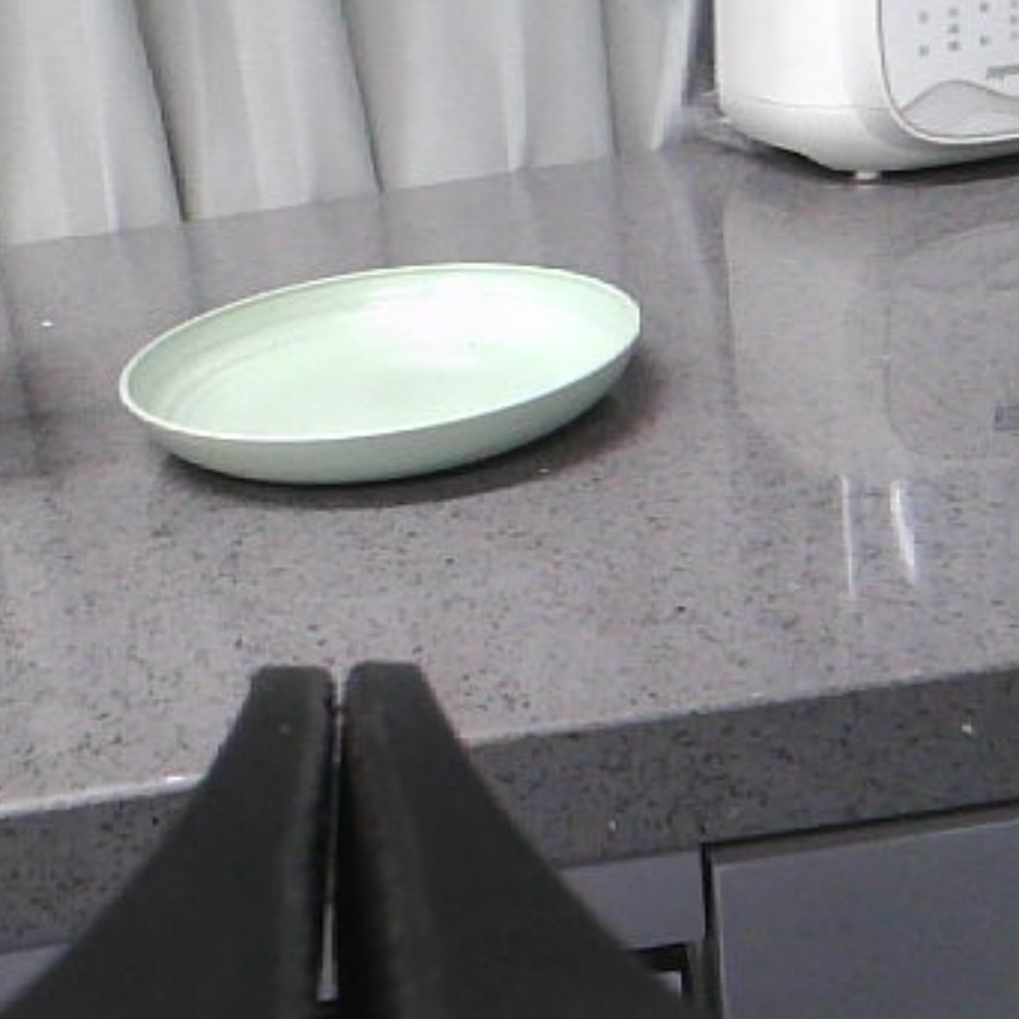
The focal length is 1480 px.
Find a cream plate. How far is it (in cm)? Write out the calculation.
Pixel: (383, 375)
Endpoints: (128, 410), (634, 338)
Apparent size = √((634 − 128)² + (410 − 338)²) = 511 px
True size ≈ 19.0 cm
Distance = focal length × true size ÷ apparent size = 1480 × 19.0 ÷ 511 = 55.0 cm
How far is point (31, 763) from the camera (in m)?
0.375
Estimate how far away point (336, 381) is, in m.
0.599
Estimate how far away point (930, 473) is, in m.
0.460
